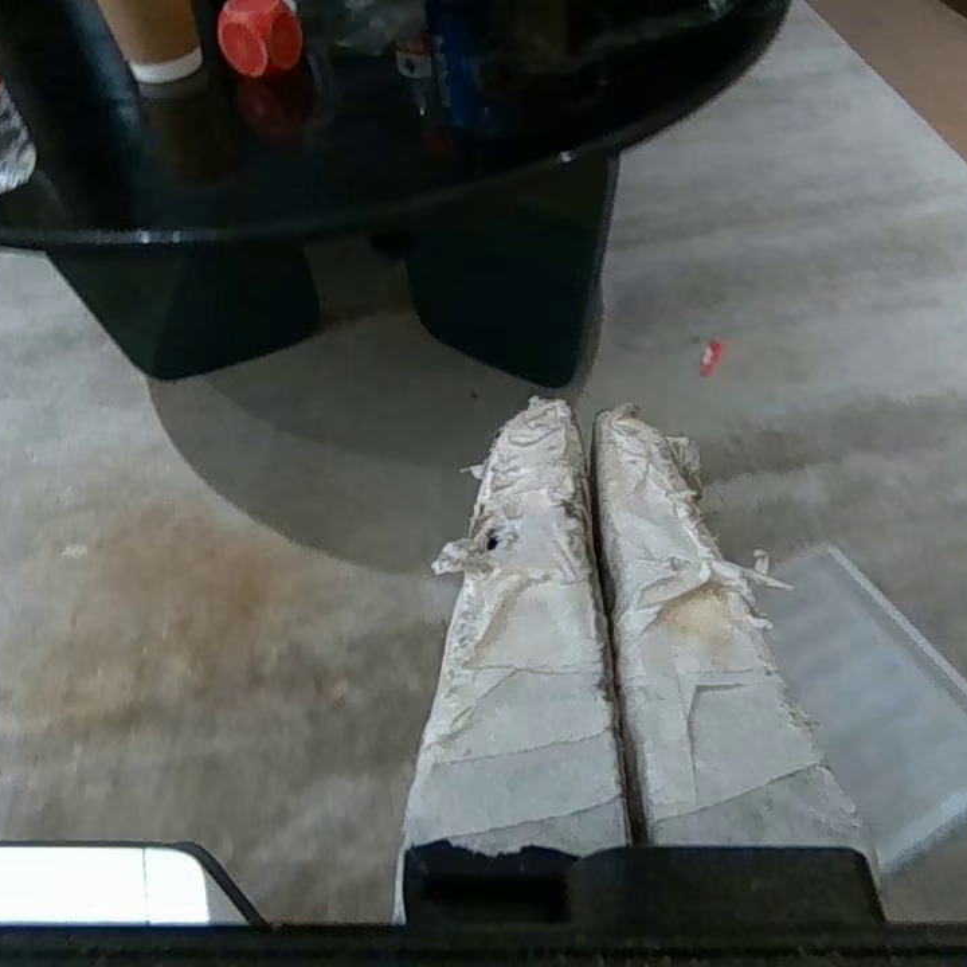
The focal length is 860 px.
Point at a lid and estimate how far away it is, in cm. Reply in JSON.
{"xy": [897, 699], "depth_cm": 76.8}
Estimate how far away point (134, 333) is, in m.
1.044
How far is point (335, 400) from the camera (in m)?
1.074
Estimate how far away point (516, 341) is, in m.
1.026
